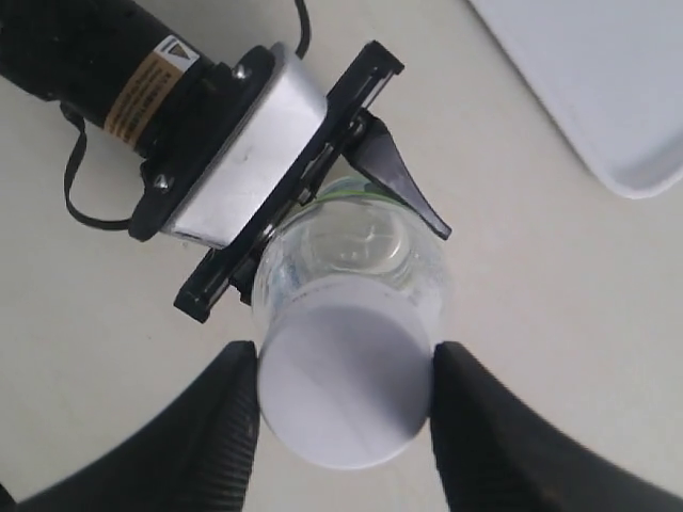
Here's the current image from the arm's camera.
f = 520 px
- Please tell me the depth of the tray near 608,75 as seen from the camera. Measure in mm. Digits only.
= 355
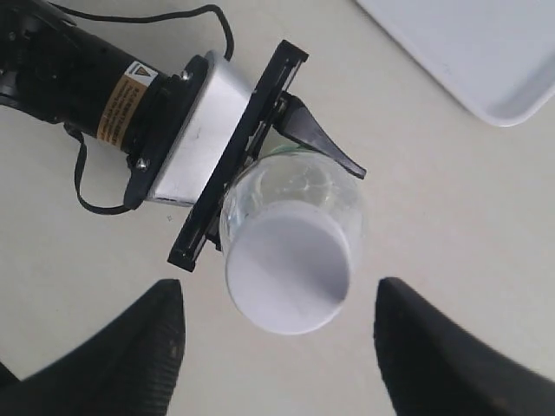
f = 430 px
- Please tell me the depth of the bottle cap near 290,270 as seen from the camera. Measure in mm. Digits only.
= 138
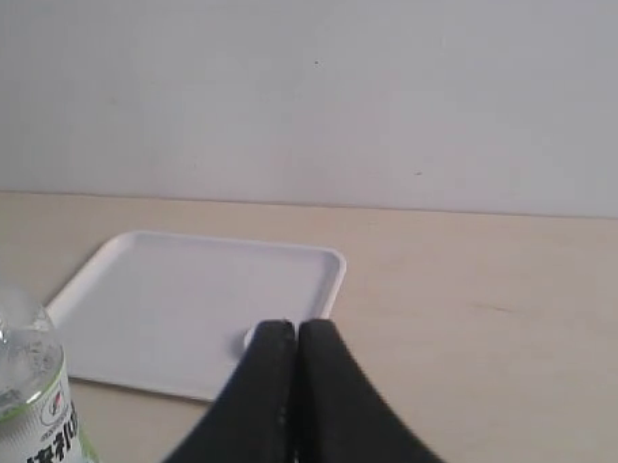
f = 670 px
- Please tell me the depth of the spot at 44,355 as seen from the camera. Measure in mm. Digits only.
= 366
